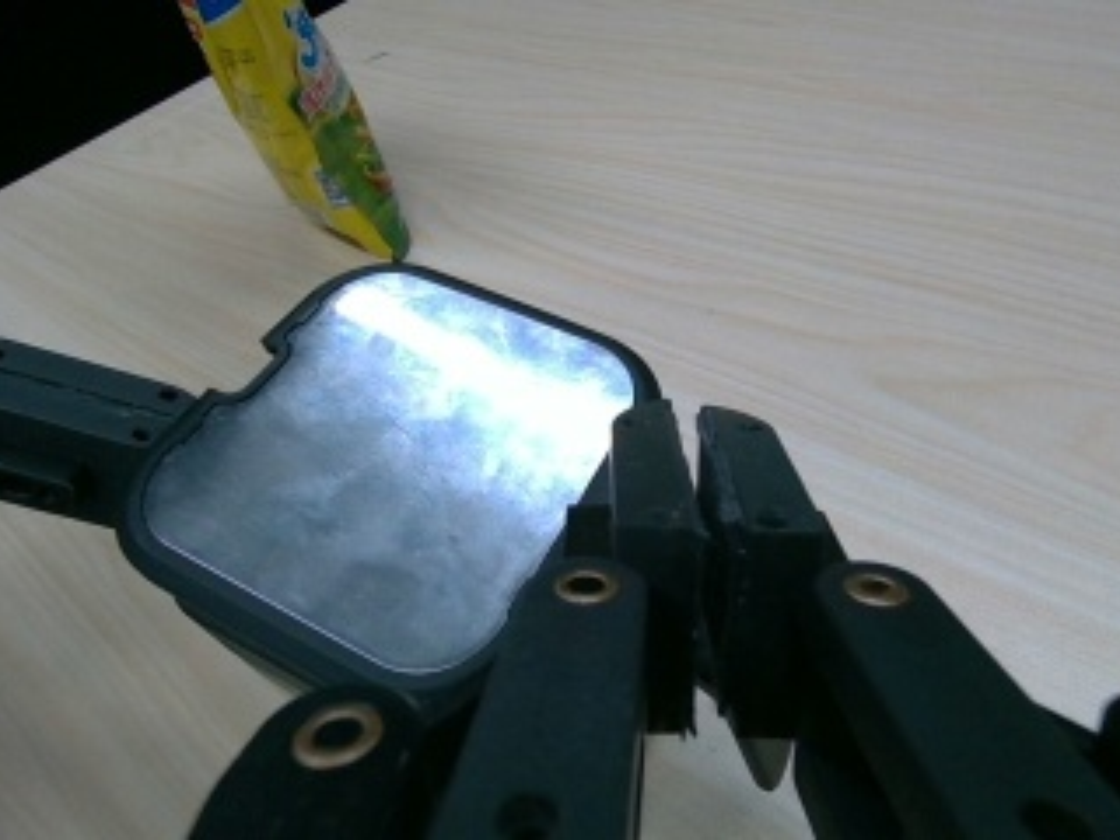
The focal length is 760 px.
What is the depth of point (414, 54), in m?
0.48
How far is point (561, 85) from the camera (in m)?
0.42
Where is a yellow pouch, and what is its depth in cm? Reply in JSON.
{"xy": [271, 61], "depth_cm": 26.5}
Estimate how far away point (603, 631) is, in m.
0.06
